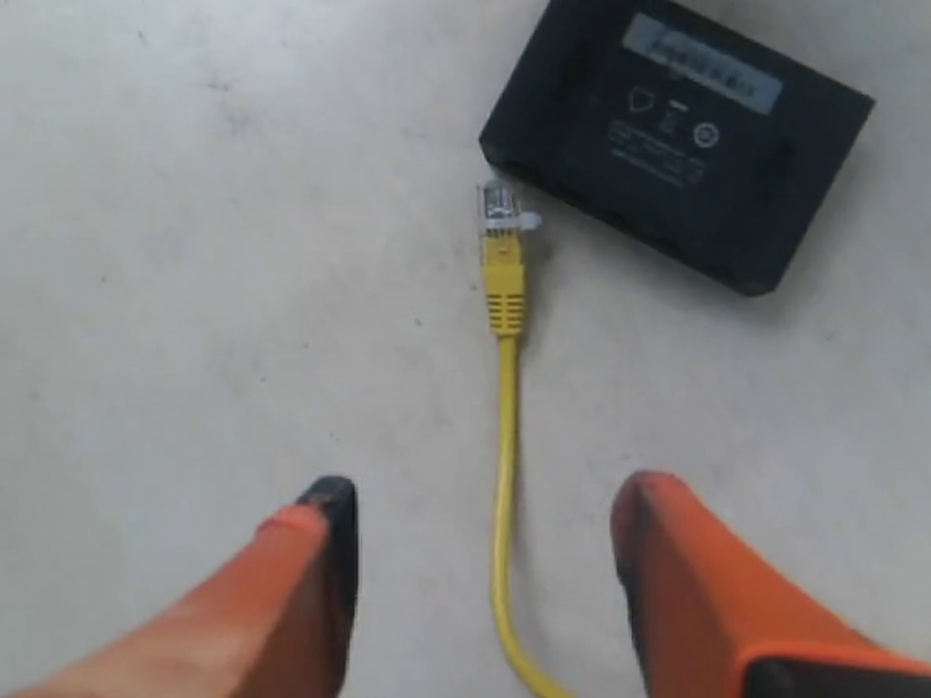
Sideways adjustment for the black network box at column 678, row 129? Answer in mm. right: 45
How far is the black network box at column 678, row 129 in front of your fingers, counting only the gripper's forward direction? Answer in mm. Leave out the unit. 93
